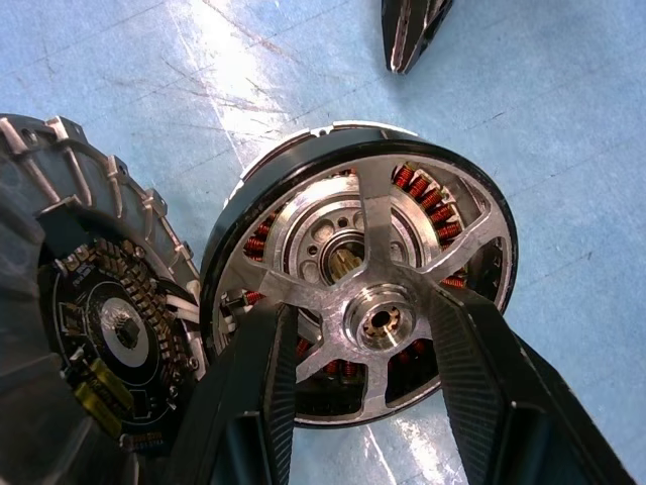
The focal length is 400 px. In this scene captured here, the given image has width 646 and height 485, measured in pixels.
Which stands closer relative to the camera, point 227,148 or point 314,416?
point 314,416

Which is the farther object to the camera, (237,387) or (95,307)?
(95,307)

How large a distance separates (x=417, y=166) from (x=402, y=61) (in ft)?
0.220

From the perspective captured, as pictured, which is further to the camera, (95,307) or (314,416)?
(314,416)

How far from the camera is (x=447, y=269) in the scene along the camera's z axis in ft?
0.342

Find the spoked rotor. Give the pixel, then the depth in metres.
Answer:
[375,218], 0.093 metres

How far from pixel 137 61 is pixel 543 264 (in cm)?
20.2

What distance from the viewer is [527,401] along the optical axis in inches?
2.47

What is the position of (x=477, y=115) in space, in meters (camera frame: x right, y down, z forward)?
(0.066, -0.056, 0.170)

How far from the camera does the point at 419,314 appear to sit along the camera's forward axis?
10.1 cm

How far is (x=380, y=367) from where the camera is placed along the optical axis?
0.108 meters

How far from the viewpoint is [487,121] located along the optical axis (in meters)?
0.170

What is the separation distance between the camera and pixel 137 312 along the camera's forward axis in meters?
0.098

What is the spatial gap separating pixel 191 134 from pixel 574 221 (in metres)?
0.171

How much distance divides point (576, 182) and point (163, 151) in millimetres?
181

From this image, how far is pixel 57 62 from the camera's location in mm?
184

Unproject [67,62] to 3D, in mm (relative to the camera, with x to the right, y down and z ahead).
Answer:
(-120, -87, 184)

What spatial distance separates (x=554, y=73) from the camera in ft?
0.549
